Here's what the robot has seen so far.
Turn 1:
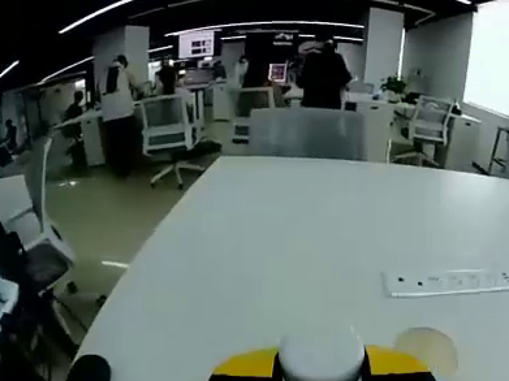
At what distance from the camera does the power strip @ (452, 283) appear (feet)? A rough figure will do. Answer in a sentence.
The distance from the camera to the power strip @ (452, 283) is 1 foot.

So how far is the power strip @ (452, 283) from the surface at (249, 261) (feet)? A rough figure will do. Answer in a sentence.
The estimated distance from the surface at (249, 261) to the power strip @ (452, 283) is 1 foot.

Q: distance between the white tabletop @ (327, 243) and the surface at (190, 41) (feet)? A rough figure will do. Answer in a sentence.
In the real scene, the white tabletop @ (327, 243) and the surface at (190, 41) are separated by 11 feet, point to point.

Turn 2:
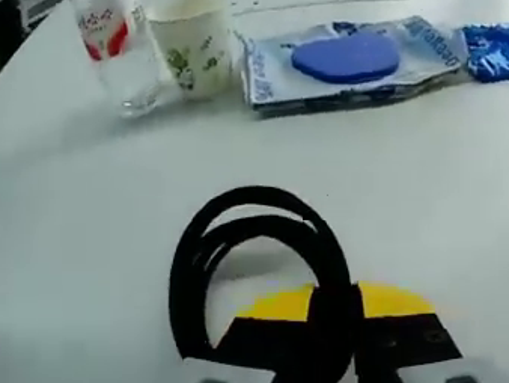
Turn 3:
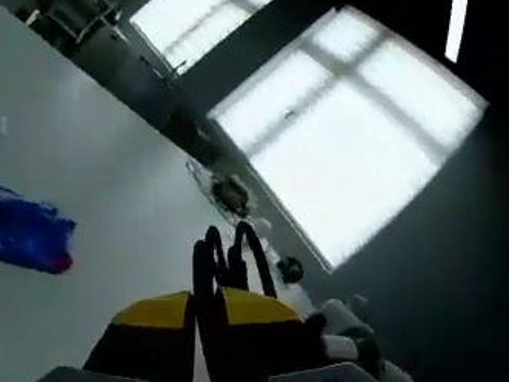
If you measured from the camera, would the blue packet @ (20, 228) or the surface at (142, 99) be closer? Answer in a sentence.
The blue packet @ (20, 228) and the surface at (142, 99) differ in depth, and the closer of them is the blue packet @ (20, 228).

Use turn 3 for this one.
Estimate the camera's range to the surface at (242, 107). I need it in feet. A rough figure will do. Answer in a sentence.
The camera depth at the surface at (242, 107) is 9 feet.

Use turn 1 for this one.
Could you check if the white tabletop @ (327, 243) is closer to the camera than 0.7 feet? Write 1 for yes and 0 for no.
0

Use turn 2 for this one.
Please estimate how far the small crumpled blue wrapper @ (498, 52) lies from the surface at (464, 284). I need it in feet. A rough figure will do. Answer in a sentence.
The Euclidean distance from the small crumpled blue wrapper @ (498, 52) to the surface at (464, 284) measures 1 foot.

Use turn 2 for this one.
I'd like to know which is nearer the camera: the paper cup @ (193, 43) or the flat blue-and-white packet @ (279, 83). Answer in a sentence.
Of the paper cup @ (193, 43) and the flat blue-and-white packet @ (279, 83), nearest the camera position is the paper cup.

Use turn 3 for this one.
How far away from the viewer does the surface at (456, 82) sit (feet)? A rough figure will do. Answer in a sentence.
The surface at (456, 82) lies at roughly 7 feet from the camera.

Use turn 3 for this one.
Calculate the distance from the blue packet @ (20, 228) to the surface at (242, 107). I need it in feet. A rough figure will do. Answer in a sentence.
The blue packet @ (20, 228) and the surface at (242, 107) sit about 9 feet from each other.

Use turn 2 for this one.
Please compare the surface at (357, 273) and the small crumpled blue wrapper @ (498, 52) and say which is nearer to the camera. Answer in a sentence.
Of the two, the surface at (357, 273) and the small crumpled blue wrapper @ (498, 52), the one nearest the camera is the surface at (357, 273).

